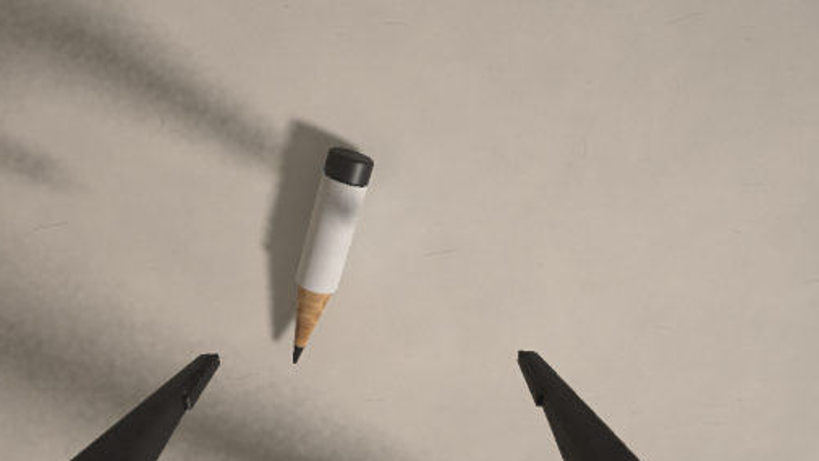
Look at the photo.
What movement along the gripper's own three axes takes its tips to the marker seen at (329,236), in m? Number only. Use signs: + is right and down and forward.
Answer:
-0.017, -0.024, 0.045
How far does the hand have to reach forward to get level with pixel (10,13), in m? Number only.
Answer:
0.064
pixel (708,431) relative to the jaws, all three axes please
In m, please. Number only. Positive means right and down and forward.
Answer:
0.159, 0.080, 0.059
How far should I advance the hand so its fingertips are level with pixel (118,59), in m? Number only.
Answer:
0.063
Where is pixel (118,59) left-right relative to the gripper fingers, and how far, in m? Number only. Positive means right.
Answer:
-0.093
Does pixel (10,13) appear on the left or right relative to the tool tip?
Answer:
left
